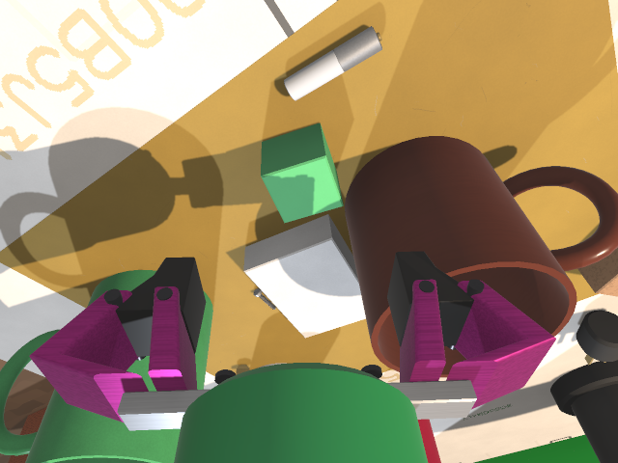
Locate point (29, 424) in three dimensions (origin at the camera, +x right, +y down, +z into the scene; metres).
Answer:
(-1.259, 0.872, 1.846)

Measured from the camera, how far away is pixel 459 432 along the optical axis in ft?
1.67

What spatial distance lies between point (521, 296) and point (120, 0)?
0.23 m

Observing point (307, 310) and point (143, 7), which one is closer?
point (143, 7)

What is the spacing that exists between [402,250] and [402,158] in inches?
2.26

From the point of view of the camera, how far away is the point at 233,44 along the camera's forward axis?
0.18 meters

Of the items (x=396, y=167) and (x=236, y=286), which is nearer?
(x=396, y=167)

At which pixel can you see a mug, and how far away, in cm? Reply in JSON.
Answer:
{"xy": [465, 231], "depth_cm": 16.2}

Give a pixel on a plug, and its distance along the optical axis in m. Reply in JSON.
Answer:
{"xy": [599, 336], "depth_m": 0.321}

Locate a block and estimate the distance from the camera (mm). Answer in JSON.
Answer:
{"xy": [300, 174], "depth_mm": 187}

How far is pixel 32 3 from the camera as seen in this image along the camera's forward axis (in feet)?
0.53

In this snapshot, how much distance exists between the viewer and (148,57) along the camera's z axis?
0.18m

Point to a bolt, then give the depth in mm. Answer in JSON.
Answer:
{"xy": [264, 298], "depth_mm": 292}

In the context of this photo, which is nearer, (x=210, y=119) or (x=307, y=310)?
(x=210, y=119)

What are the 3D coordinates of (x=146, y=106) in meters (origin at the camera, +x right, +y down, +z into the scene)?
(-0.077, -0.059, 0.193)

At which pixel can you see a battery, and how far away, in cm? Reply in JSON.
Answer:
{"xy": [333, 64], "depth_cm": 17.5}

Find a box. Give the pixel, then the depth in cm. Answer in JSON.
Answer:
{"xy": [308, 276], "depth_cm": 25.1}

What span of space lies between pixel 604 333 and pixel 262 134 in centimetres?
30.9

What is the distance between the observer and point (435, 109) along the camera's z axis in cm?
20.4

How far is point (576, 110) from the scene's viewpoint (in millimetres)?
210

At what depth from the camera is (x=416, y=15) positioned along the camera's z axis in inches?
6.83

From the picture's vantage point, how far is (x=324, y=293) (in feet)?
0.87

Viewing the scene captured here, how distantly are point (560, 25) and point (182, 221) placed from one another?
21.4 centimetres
